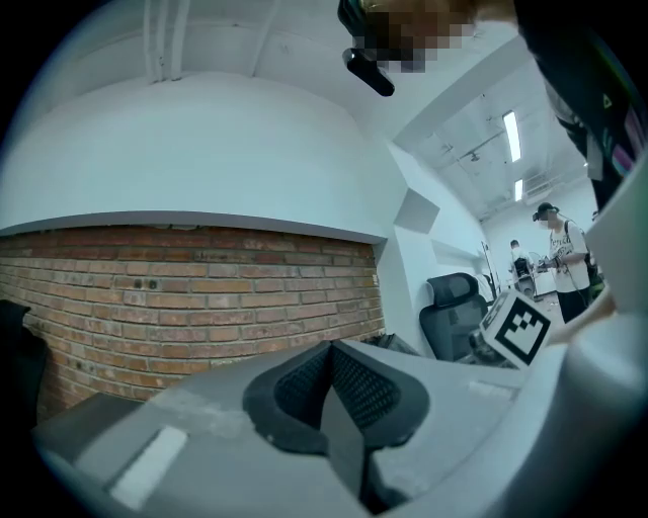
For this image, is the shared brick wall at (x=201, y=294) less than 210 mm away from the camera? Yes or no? No
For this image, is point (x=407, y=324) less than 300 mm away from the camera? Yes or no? No
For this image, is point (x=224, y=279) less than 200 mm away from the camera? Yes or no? No
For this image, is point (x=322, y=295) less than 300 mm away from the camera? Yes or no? No
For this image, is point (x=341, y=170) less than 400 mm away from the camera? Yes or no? No
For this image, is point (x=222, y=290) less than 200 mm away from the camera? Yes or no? No
